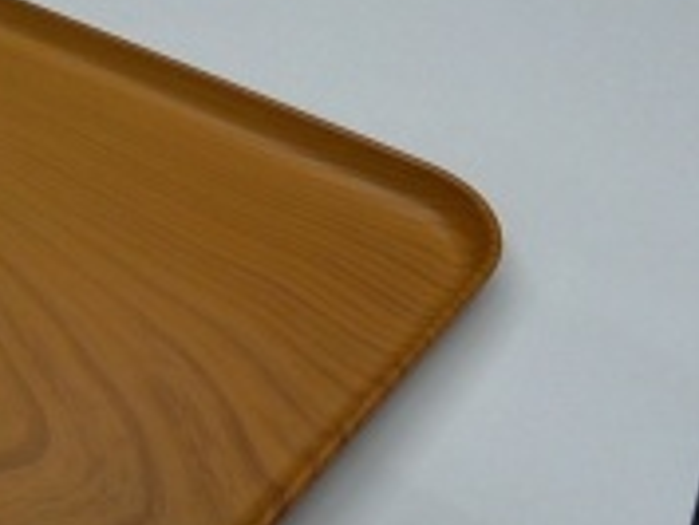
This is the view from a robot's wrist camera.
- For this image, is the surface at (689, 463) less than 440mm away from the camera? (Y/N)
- Y
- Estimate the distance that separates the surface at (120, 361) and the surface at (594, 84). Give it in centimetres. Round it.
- 22cm
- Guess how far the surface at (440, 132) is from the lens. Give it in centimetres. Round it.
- 31cm
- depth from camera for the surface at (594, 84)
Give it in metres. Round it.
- 0.34m
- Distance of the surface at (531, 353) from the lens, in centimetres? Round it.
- 23cm
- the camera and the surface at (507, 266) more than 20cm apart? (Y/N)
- Y
